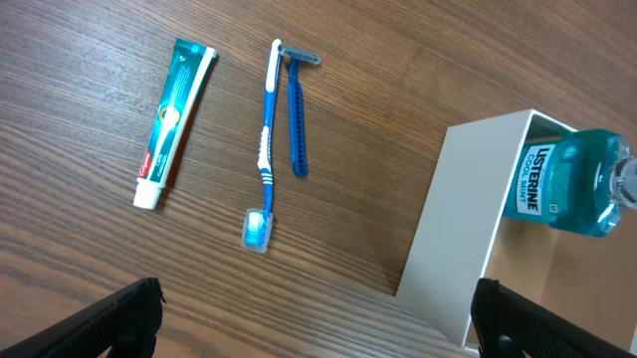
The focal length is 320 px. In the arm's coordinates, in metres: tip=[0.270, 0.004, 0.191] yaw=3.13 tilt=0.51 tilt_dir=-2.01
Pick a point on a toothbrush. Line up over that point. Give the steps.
Toothbrush: at (260, 218)
Where the gripper would land: (266, 219)
Offset right in the image ≈ -0.006 m
Offset up in the image ≈ 0.001 m
Image right, in the arm's axes = (cos(yaw), sin(yaw)) = (cos(3.13), sin(3.13)) = (-1.000, 0.012)
Image up, in the arm's axes = (-sin(yaw), cos(yaw)) = (-0.012, -1.000)
Move = offset right × image right + offset up × image up = -0.006 × (-1.000, 0.012) + 0.001 × (-0.012, -1.000) = (0.006, -0.001) m
New position = tip + move = (0.270, 0.004) + (0.006, -0.001) = (0.276, 0.003) m
Length of the move = √(0.006² + (-0.001)²) = 0.006 m
Lined up before moving (within 0.02 m)? 0.006 < 0.02, so yes
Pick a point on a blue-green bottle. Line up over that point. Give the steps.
Blue-green bottle: at (573, 185)
Where the gripper would land: (266, 219)
Offset right in the image ≈ 0.202 m
Offset up in the image ≈ 0.033 m
Image right, in the arm's axes = (cos(yaw), sin(yaw)) = (cos(3.13), sin(3.13)) = (-1.000, 0.012)
Image up, in the arm's axes = (-sin(yaw), cos(yaw)) = (-0.012, -1.000)
Move = offset right × image right + offset up × image up = 0.202 × (-1.000, 0.012) + 0.033 × (-0.012, -1.000) = (-0.202, -0.031) m
New position = tip + move = (0.270, 0.004) + (-0.202, -0.031) = (0.068, -0.027) m
Length of the move = √((-0.202)² + (-0.031)²) = 0.204 m
Lined up before moving (within 0.02 m)? 0.204 ≥ 0.02, so no
